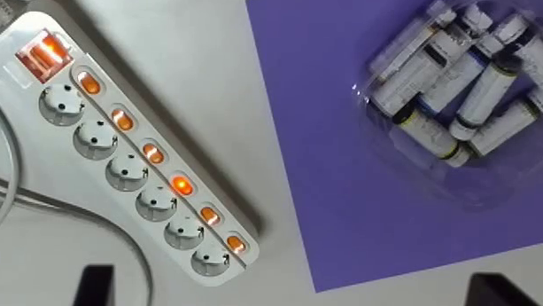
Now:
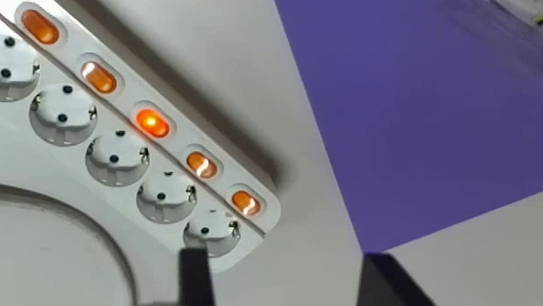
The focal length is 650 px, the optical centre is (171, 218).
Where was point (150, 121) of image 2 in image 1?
[181, 184]
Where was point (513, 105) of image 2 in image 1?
[427, 205]
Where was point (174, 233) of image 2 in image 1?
[185, 256]
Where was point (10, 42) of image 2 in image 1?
[101, 123]
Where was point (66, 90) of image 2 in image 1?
[131, 156]
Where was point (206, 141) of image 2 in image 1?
[215, 201]
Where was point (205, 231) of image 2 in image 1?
[206, 258]
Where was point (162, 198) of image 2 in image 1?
[181, 231]
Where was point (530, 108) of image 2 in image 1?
[438, 209]
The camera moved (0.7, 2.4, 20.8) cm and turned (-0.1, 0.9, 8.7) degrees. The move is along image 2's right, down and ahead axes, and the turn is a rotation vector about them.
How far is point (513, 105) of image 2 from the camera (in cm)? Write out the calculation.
In image 1: (427, 205)
Lens distortion: small
Corrected for the turn = (427, 205) rotated by (0.1, -0.9, -8.7) degrees = (410, 166)
Parallax in x = 410 - 513 = -103 px
Pixels from centre = 410 - 171 = 239 px
Depth = (focal length · move right - pixels from centre · move ahead) / parallax = (650 · 0.7 - 239 · 20.8) / (-103) = (455 - 4971.2) / (-103) = -4516.2 / (-103) = 43.8 cm
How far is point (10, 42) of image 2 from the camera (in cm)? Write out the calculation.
In image 1: (101, 123)
Lens distortion: small
Corrected for the turn = (101, 123) rotated by (0.1, -0.9, -8.7) degrees = (77, 134)
Parallax in y = 134 - 42 = 92 px
Pixels from centre = 134 - 218 = -84 px
Depth = (focal length · move down - pixels from centre · move ahead) / parallax = (650 · 2.4 - (-84) · 20.8) / 92 = (1560 - (-1747.2)) / 92 = 3307.2 / 92 = 35.9 cm
